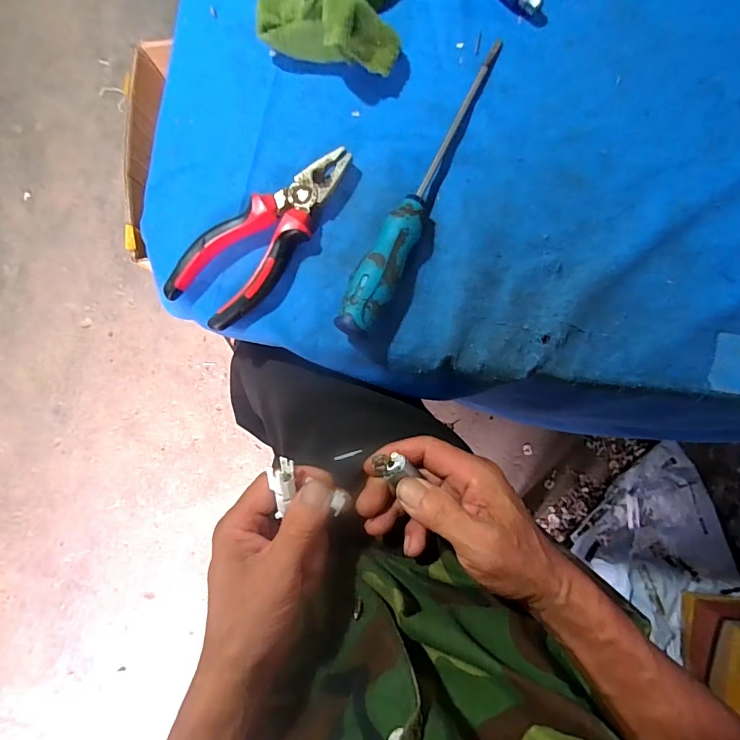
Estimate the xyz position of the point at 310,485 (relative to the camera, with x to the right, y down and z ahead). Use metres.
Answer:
(-0.042, 0.081, 0.310)

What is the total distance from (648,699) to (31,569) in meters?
1.16

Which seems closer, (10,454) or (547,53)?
(547,53)

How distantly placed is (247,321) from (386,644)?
9.46 inches

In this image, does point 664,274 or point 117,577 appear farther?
point 117,577

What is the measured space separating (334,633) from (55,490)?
3.013 ft

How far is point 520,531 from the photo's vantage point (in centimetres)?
27.6

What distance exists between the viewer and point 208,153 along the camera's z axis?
0.34 metres

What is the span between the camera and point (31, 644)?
933 mm

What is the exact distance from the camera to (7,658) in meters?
0.93

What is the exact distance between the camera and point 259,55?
0.35 meters

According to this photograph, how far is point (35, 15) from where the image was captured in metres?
1.03

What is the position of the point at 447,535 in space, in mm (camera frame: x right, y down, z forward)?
(49, 103, 275)

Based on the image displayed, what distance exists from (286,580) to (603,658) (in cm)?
20.2

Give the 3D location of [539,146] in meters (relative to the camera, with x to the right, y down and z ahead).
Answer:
(0.129, -0.170, 0.336)

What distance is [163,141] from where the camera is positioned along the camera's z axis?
0.34 meters

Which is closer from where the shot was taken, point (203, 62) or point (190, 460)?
point (203, 62)

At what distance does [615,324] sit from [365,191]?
0.21 meters

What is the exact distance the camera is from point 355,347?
32.5 cm

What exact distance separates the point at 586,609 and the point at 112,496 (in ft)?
3.22

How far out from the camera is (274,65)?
0.34 meters
